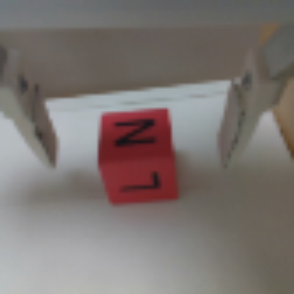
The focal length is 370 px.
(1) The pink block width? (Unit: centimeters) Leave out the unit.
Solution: 3.1
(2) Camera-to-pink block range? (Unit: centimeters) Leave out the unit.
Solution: 15.4
